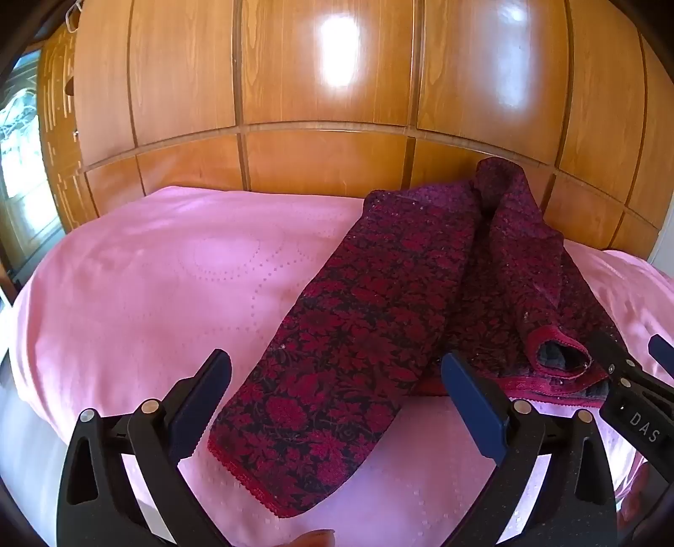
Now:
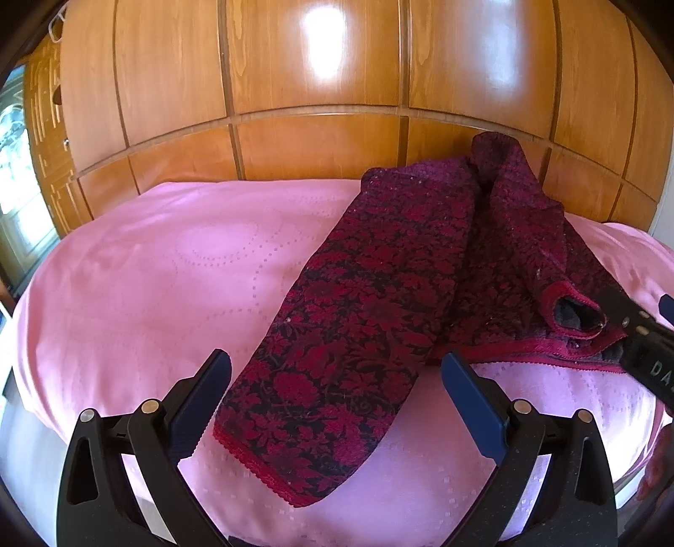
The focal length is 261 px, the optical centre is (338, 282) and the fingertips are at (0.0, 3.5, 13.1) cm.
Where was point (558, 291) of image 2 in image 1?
[543, 336]
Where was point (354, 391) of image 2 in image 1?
[340, 420]
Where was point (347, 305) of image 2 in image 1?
[339, 336]
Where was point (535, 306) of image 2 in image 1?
[521, 346]
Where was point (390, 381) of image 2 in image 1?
[374, 412]
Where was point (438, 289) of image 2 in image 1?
[428, 325]
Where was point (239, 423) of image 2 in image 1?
[232, 440]
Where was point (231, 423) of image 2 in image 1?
[225, 439]
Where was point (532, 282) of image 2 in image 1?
[520, 323]
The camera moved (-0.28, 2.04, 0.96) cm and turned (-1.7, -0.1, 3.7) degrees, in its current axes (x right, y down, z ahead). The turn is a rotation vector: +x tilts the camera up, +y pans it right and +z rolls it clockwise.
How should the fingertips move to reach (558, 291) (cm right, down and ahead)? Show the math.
Match in image 1: (543, 336)
Lens distortion: too large to triangulate
Depth by eye ≈ 14.5 cm
Right of the camera ≈ 16.7 cm
Down from the camera ≈ 0.7 cm
Offset = (right, down, depth) - fingertips = (16.7, 0.7, 14.5) - (0.0, 3.5, 13.1) = (16.7, -2.8, 1.4) cm
If I closed now, would that point be between the fingertips? no
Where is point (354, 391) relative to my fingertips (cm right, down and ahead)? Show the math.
Match in image 1: (340, 420)
Lens distortion: too large to triangulate
Depth by eye ≈ 16.0 cm
Right of the camera ≈ 1.0 cm
Down from the camera ≈ 7.2 cm
Offset = (right, down, depth) - fingertips = (1.0, 7.2, 16.0) - (0.0, 3.5, 13.1) = (1.0, 3.7, 2.9) cm
If I closed now, would that point be between the fingertips? no
